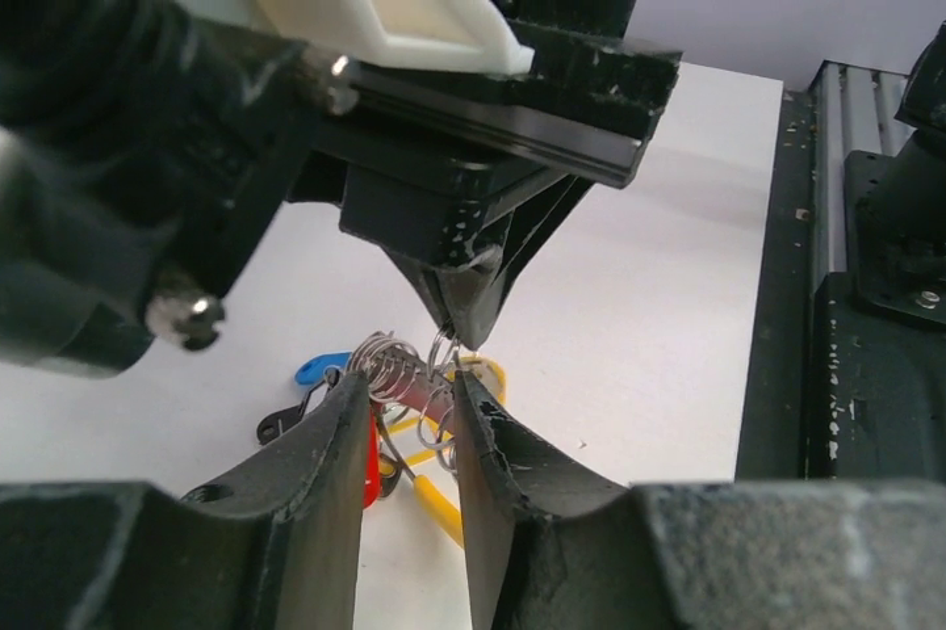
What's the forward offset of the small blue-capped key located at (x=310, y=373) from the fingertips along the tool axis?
8.4 cm
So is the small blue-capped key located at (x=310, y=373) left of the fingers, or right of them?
Left
